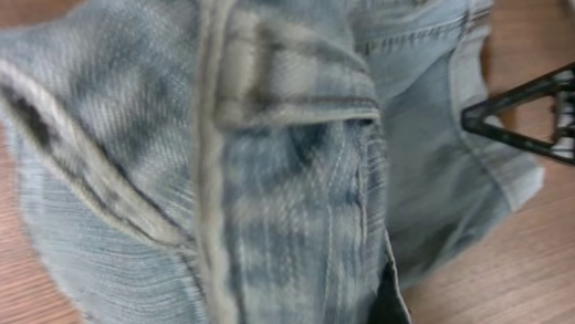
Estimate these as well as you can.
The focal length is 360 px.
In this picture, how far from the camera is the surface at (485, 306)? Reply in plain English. It's 28.1 centimetres away.
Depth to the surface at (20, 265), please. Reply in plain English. That's 20.2 centimetres.
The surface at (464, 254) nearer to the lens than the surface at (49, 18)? no
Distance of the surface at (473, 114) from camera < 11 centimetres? no
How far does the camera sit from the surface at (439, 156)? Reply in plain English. 26.9 centimetres, roughly.
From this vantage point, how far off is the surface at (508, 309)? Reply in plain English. Roughly 28.8 centimetres.
